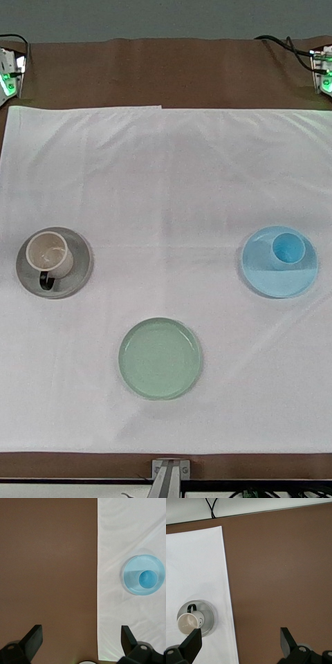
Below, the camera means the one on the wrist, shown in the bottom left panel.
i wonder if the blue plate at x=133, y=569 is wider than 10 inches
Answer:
no
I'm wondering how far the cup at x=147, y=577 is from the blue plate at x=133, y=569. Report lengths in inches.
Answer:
approximately 2.9 inches
